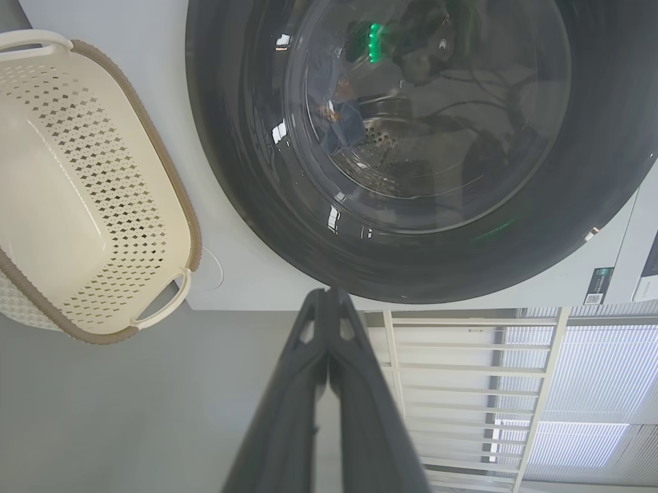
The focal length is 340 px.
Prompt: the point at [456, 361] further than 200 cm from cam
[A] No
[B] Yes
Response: A

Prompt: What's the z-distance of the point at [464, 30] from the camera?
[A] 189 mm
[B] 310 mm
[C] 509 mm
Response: B

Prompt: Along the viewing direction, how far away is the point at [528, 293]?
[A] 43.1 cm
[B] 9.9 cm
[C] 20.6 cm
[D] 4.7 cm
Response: A

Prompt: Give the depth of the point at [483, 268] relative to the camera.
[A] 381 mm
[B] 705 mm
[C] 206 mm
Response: A

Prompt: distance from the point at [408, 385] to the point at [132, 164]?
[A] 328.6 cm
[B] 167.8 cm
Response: B

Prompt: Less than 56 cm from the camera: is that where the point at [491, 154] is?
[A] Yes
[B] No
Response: A

